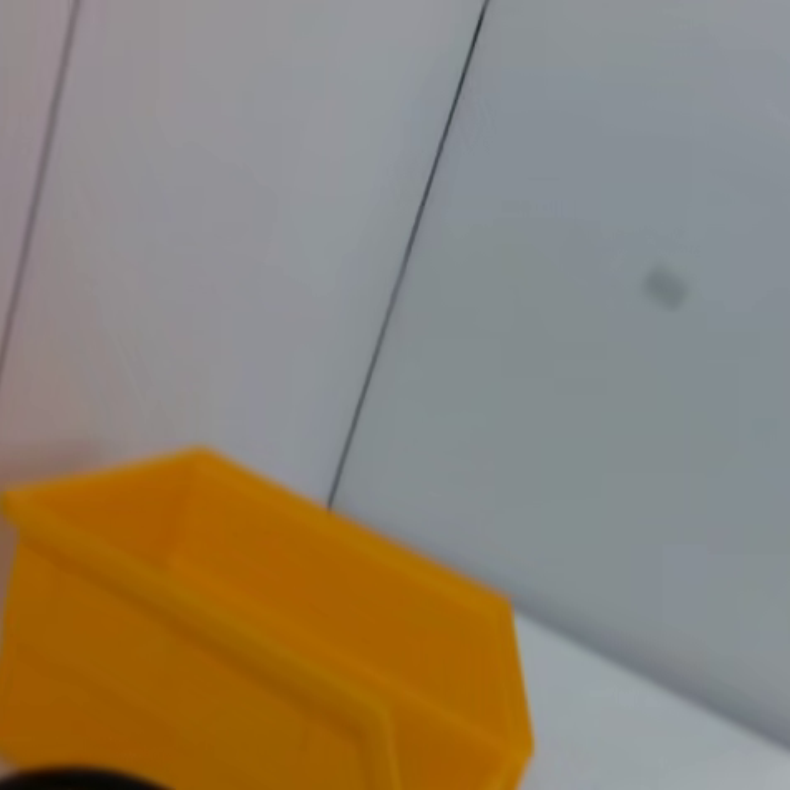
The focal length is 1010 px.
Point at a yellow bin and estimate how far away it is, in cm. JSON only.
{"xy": [213, 633], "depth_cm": 37.2}
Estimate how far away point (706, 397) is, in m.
0.726
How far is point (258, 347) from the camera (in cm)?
65.8
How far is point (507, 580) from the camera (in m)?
0.804
